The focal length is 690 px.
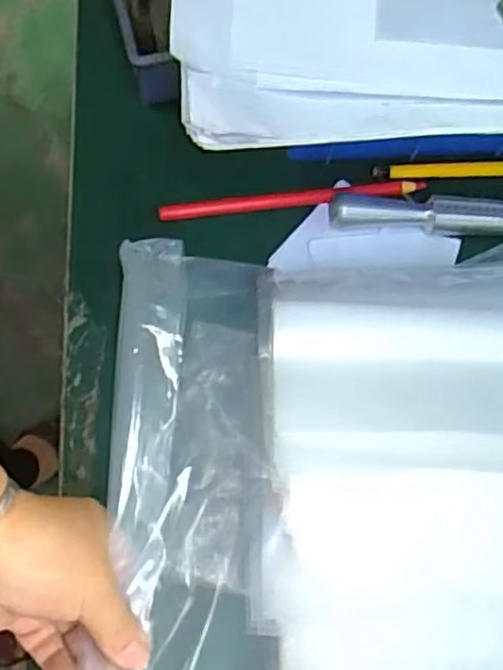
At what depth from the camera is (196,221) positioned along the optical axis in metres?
0.434

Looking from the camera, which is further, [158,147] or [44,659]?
[158,147]

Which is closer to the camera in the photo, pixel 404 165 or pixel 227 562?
pixel 227 562

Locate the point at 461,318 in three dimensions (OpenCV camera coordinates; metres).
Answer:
(0.108, -0.008, 0.363)

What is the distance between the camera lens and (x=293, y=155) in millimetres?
440

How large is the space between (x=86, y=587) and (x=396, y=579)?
0.477 ft

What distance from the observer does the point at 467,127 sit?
14.20 inches

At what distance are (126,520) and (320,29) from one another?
26.8cm

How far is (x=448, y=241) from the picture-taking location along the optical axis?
43.8 cm

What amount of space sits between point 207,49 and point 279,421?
0.186 metres

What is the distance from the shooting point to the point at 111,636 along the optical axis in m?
0.319

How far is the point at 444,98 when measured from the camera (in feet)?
1.184

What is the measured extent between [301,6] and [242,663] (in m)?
0.347

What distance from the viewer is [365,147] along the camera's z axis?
0.438 m

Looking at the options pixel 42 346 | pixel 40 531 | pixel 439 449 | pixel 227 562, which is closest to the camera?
pixel 40 531

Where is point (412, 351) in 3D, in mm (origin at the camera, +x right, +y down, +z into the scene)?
(80, 8, 350)

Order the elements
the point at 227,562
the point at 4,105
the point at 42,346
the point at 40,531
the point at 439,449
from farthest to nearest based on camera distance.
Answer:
the point at 4,105 > the point at 42,346 > the point at 227,562 > the point at 439,449 > the point at 40,531

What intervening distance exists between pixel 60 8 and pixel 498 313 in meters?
1.333

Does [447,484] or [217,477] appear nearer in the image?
[447,484]

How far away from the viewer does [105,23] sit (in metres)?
0.457

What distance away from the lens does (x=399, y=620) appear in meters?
0.328

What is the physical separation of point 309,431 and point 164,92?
0.251 metres

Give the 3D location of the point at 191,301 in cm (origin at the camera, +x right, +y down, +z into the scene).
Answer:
(-3.6, -1.9, 40.7)
